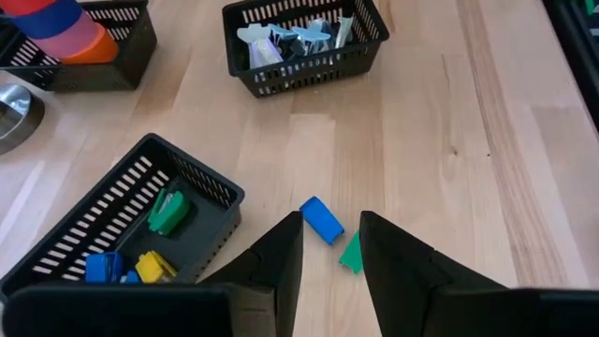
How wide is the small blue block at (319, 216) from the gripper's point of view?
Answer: about 1.8 cm
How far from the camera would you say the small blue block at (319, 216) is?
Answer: about 24.6 cm
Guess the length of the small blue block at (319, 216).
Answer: about 3.8 cm
